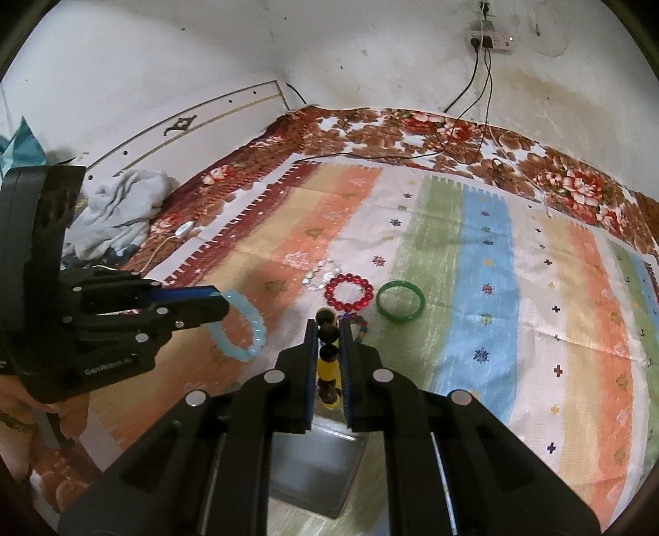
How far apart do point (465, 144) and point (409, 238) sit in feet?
1.843

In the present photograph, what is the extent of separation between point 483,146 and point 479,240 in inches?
20.29

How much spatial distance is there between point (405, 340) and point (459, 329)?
81mm

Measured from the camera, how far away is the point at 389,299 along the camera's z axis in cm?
36.0

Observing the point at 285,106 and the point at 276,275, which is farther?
the point at 285,106

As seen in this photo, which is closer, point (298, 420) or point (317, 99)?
point (298, 420)

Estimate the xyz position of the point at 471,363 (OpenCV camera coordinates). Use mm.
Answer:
(183, 124, 272)

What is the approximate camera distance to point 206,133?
0.788 meters

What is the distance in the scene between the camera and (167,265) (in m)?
0.444

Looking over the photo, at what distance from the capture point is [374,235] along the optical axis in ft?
1.514

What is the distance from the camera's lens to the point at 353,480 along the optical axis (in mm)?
193

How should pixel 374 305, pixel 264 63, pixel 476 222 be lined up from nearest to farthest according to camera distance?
pixel 374 305 → pixel 476 222 → pixel 264 63

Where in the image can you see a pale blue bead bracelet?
[243,326]

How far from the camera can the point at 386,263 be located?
411 millimetres

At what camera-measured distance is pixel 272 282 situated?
402mm

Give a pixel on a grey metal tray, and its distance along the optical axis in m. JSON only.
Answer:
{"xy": [317, 466], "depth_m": 0.207}

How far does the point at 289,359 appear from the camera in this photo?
9.1 cm

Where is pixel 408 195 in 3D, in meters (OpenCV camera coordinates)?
(0.182, -0.165, 0.550)

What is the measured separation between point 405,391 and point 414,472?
0.029 m
